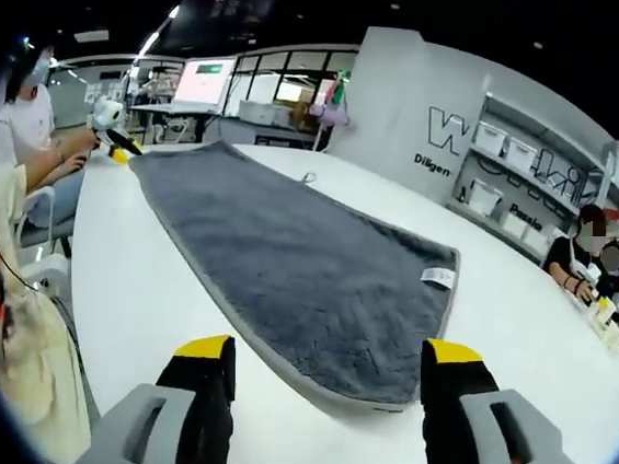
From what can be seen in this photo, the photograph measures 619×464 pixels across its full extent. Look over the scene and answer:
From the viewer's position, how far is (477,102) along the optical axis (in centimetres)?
181.7

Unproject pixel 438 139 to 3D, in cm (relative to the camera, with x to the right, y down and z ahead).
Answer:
(148.0, -109.1, 223.7)

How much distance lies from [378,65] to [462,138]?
1397 mm

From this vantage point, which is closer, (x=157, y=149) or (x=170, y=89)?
(x=157, y=149)

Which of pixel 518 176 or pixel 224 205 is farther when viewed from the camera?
pixel 518 176

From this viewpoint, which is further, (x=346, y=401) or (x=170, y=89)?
(x=170, y=89)

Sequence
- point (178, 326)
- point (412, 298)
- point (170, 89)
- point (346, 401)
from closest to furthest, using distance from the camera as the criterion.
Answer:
1. point (346, 401)
2. point (178, 326)
3. point (412, 298)
4. point (170, 89)

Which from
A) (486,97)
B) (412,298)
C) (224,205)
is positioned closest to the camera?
(412,298)

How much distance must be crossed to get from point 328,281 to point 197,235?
0.165 metres

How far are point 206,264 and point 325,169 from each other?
0.714 meters

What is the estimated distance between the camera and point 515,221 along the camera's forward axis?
1494 mm

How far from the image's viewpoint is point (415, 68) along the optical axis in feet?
6.862

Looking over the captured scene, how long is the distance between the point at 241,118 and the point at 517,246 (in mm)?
3519

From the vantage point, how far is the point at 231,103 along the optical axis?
5.109 metres

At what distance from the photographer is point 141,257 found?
0.199 meters

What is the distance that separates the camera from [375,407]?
0.124m

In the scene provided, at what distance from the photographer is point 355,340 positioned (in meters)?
0.176

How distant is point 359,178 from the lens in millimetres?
890

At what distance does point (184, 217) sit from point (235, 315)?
0.177 metres

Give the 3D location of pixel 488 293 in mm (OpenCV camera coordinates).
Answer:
(323, 112, 319)

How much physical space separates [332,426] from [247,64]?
253.36 inches

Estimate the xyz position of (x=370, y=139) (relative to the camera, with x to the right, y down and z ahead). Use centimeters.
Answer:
(75.2, -116.1, 266.3)

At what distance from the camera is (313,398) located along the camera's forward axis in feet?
0.423
